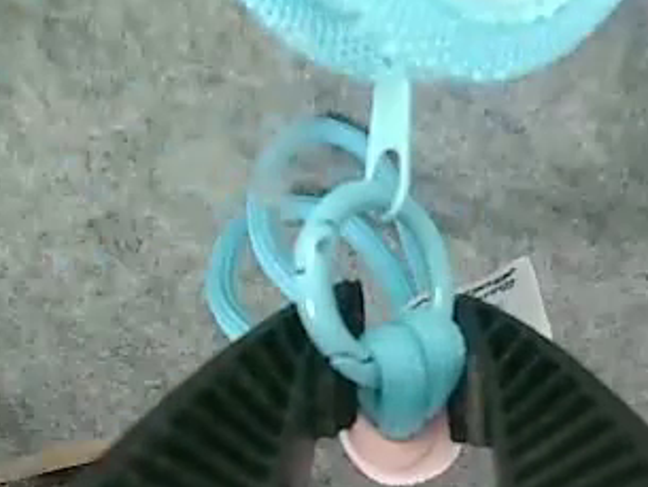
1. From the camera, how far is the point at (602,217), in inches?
8.3 in, roughly.
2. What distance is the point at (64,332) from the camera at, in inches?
Roughly 9.4 in.
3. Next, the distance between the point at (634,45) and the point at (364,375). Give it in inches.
Looks like 4.4 in.
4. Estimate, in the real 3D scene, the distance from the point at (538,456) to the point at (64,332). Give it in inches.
Straight line: 6.3 in.
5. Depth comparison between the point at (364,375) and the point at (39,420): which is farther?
That's the point at (39,420).
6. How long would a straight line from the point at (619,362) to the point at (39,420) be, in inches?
Best guess: 5.6 in.
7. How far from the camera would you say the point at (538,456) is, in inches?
Maybe 4.0 in.
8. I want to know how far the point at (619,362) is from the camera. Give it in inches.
The point at (619,362) sits about 8.9 in away.
